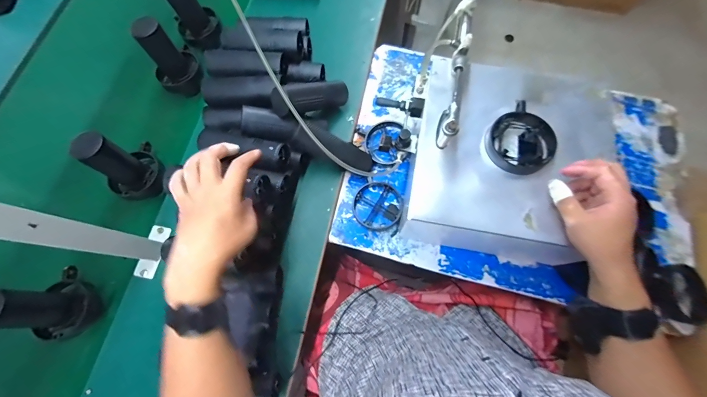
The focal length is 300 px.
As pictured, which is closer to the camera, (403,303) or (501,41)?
(403,303)

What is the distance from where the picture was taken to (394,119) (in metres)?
0.685

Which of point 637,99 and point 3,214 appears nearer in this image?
point 3,214

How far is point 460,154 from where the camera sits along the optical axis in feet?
1.581

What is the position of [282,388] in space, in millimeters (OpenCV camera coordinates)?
(-121, 325, 512)

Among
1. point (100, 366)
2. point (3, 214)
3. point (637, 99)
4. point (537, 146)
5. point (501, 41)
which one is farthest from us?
point (501, 41)

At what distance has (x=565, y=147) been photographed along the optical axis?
1.538 ft

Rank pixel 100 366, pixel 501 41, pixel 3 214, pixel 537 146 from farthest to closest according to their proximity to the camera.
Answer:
pixel 501 41, pixel 100 366, pixel 537 146, pixel 3 214

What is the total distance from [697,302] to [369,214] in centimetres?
58.1

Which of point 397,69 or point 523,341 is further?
point 397,69

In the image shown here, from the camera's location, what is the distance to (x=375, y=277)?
73.5 centimetres

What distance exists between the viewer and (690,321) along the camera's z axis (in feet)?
1.636

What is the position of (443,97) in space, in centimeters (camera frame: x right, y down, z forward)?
(15.4, -17.3, 51.2)

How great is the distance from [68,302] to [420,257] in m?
0.631

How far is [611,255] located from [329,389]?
496 millimetres

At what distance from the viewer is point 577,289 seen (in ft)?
1.821

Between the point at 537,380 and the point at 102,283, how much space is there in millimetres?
725

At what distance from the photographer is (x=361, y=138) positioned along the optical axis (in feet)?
2.196

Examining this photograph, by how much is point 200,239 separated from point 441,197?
0.340 meters

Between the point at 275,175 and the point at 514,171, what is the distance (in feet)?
1.293

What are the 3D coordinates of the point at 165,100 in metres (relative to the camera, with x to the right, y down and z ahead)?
(-0.526, -0.275, 0.834)

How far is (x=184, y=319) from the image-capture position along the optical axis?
1.045ft

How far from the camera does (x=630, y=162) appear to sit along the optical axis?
629 mm
